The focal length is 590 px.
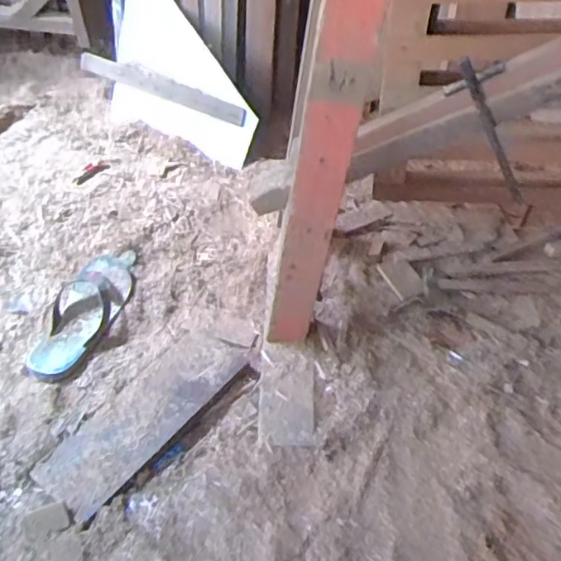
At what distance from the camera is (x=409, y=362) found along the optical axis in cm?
95.5

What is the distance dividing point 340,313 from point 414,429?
23.0 centimetres

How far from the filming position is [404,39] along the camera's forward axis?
0.826m

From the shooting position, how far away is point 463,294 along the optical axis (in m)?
1.027

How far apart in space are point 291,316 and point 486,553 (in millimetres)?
423

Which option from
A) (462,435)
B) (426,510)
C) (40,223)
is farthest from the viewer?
(40,223)

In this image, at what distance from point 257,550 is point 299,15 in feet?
3.386

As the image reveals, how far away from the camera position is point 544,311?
1011 mm

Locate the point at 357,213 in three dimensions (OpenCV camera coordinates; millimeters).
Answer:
(157, -136, 1200)

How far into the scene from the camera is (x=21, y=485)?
82.3cm

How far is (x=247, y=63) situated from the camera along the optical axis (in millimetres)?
1256

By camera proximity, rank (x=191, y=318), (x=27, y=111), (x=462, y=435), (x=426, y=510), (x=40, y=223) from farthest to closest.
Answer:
(x=27, y=111)
(x=40, y=223)
(x=191, y=318)
(x=462, y=435)
(x=426, y=510)

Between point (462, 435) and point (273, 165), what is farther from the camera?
point (273, 165)

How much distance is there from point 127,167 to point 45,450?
0.662 m

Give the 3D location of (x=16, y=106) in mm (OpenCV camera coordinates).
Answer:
(-631, -417, 1406)

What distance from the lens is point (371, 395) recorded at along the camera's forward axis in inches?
35.88

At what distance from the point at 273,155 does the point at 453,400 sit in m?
0.651

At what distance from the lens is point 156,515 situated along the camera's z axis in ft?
2.596

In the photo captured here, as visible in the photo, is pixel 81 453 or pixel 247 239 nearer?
pixel 81 453

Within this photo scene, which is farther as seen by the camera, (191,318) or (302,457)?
(191,318)

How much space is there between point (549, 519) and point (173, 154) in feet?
3.243

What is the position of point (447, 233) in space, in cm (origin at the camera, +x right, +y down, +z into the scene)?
(31.8, -8.9, 111.9)

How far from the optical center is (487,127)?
0.791 metres
